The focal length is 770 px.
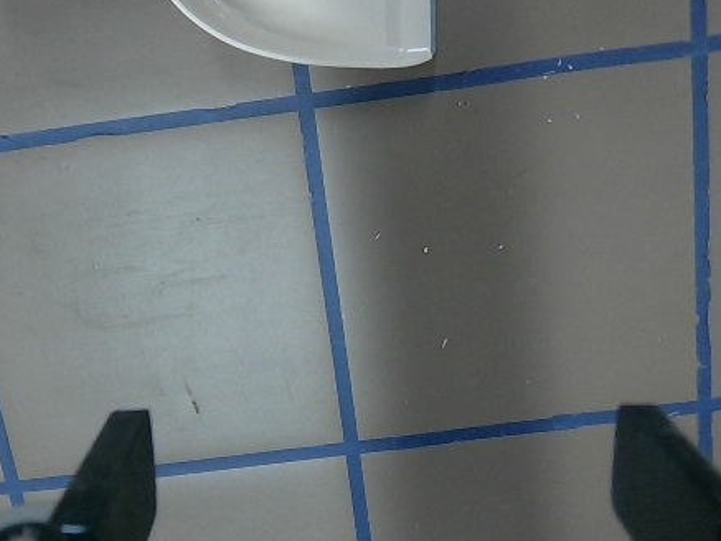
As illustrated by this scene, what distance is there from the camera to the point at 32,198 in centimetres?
48.3

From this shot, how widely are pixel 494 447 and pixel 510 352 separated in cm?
7.1

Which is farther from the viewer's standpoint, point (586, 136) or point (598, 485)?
point (598, 485)

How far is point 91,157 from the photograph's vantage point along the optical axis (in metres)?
0.48

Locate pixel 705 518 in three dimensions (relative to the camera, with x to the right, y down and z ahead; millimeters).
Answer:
(49, 35, 114)

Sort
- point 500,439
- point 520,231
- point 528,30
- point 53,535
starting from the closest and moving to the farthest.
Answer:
point 53,535 < point 528,30 < point 520,231 < point 500,439

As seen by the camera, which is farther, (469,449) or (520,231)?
(469,449)

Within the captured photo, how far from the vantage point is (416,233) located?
0.49m

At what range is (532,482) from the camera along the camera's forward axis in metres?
0.55

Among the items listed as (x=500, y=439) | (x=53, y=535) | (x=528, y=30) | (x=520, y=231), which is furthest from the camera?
(x=500, y=439)

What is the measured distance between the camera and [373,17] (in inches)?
17.89

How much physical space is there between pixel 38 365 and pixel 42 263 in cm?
7.3

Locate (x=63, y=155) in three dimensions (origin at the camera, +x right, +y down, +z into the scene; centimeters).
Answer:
(-18.7, -7.2, 47.6)

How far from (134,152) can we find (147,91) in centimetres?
3.9

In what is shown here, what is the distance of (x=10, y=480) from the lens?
541 mm

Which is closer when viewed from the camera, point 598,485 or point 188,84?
point 188,84

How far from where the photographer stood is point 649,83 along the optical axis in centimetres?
47.0

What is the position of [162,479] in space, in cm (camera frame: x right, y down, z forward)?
(-13.9, 14.6, 54.3)

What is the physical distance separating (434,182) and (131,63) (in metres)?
0.20

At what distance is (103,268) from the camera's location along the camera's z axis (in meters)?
0.50

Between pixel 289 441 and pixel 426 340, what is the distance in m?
0.12

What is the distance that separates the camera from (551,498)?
552 millimetres

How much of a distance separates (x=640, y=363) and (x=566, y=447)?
0.251 feet
